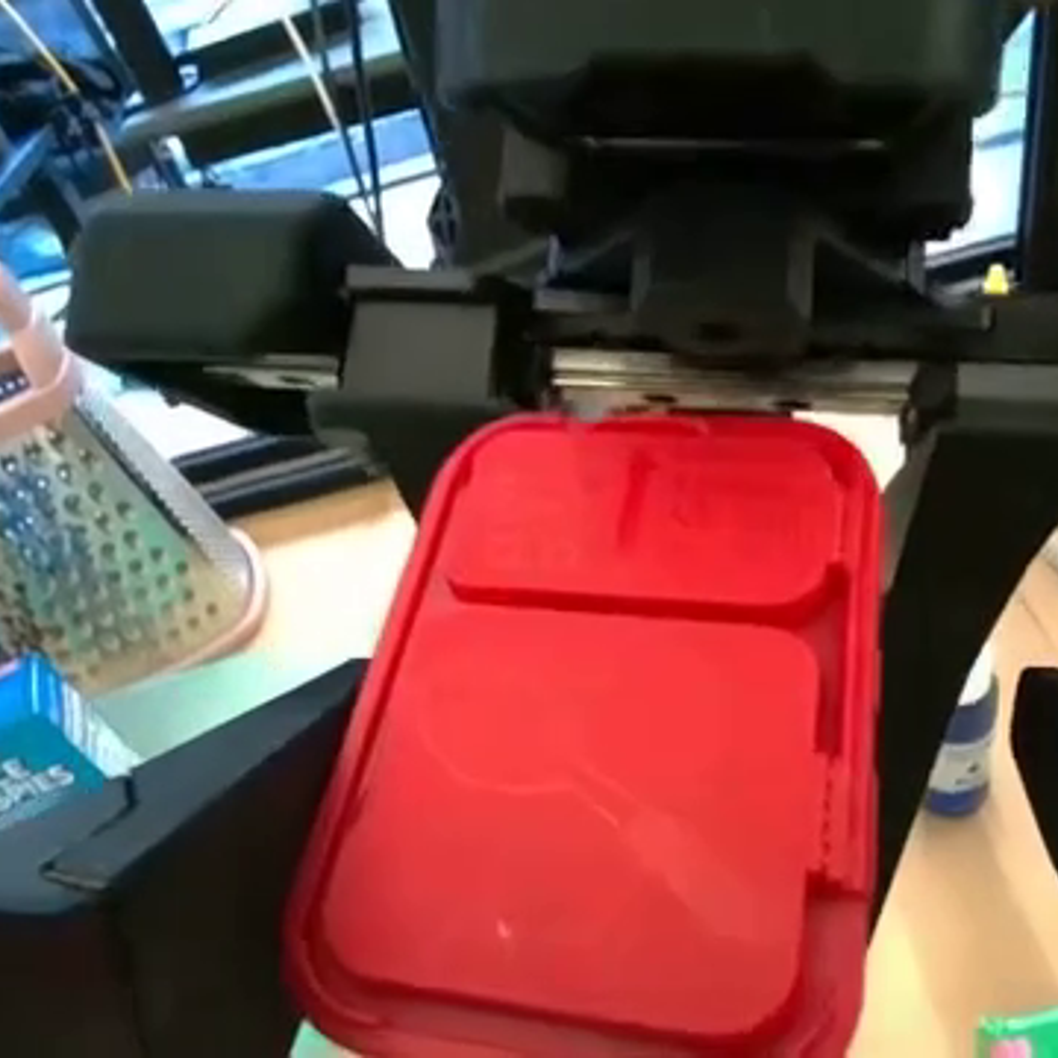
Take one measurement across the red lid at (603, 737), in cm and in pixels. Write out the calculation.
Real span ~ 4.7 cm
Edges: (348, 737), (871, 737)
Apparent span = 871 - 348 = 523 px
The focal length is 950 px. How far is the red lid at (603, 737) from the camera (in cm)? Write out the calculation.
Distance = focal length * real span / apparent span = 950 * 4.7 / 523 = 8.5 cm
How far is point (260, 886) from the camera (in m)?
0.077
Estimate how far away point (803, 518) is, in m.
0.095
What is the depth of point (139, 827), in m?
0.066
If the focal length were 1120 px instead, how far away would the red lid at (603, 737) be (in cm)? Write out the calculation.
Distance = focal length * real span / apparent span = 1120 * 4.7 / 523 = 10.1 cm
